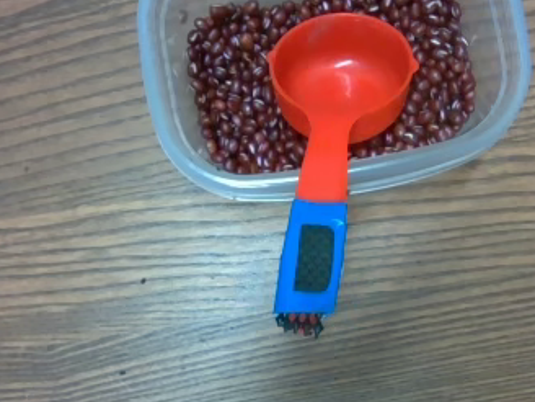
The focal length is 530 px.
Operator: If you measured the blue handle with a tape, what would you get along its longest side in m?
Robot: 0.043 m
Operator: the blue handle, width
In m, please.
Robot: 0.022 m
Operator: Could you work out the distance between the bowl at (498, 35) and the orange-red scoop at (343, 62) in m?
Robot: 0.074 m
